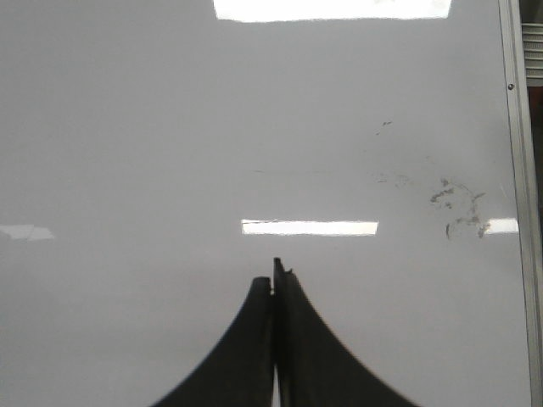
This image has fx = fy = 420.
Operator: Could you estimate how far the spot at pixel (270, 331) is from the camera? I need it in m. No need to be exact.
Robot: 0.09 m.
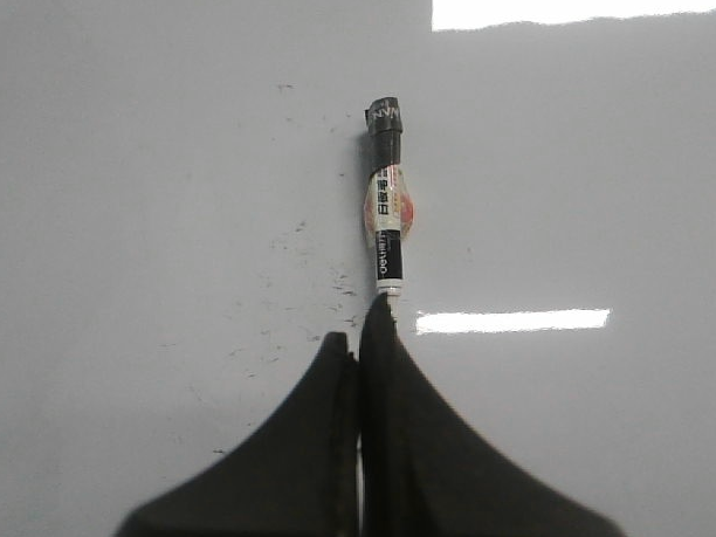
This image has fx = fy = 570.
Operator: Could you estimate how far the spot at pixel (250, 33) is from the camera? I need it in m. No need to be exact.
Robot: 0.36 m.
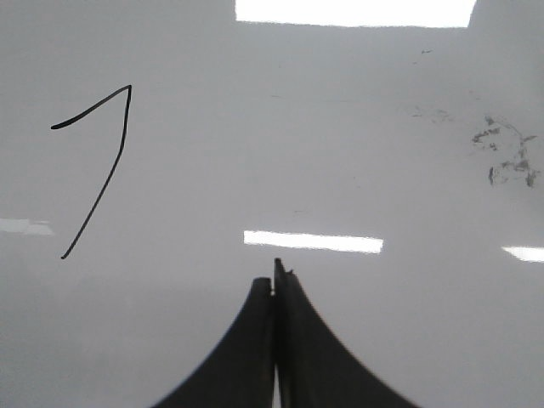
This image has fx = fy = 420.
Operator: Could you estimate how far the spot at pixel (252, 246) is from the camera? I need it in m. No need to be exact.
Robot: 0.34 m.
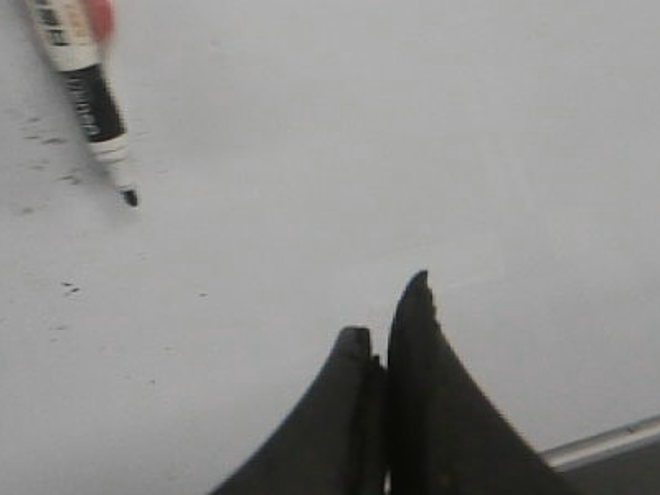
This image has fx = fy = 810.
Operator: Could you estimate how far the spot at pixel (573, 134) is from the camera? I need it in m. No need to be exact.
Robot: 0.36 m.
